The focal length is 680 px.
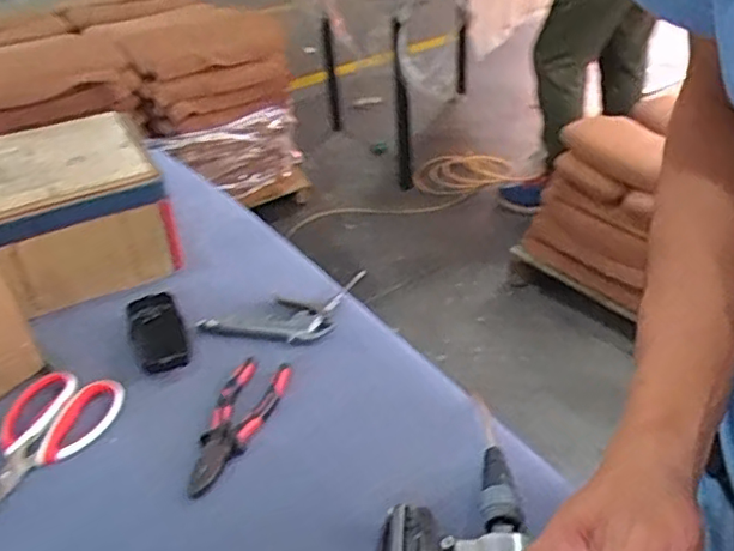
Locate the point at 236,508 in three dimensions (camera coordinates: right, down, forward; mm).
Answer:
(-103, 184, 535)

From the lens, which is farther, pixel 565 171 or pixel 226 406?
pixel 565 171

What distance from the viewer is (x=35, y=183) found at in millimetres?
748

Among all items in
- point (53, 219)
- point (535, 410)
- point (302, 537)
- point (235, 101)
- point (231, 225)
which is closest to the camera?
point (302, 537)

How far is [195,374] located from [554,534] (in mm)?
439

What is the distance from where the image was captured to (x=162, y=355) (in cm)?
67.1

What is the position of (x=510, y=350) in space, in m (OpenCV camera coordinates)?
(0.368, 0.192, 1.748)

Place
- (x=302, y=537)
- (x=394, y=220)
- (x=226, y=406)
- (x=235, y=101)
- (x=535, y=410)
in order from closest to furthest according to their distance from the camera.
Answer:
(x=302, y=537)
(x=226, y=406)
(x=535, y=410)
(x=235, y=101)
(x=394, y=220)

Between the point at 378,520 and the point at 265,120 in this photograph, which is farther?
the point at 265,120

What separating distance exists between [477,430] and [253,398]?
205mm

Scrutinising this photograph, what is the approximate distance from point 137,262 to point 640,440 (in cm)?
60.8

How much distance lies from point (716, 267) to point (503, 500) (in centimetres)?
24.1

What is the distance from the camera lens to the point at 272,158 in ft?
7.257

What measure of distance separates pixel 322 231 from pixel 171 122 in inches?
23.73

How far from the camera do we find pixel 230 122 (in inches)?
79.86

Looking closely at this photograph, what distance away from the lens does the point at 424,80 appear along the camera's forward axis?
2.053 m

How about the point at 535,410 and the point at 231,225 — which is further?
the point at 535,410

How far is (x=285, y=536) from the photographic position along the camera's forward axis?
1.696 feet

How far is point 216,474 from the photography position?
1.839 feet

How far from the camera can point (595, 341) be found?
1739mm

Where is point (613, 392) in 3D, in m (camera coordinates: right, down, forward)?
(0.575, 0.272, 1.591)

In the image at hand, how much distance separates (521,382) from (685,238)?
1339 millimetres

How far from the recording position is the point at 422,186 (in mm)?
2421
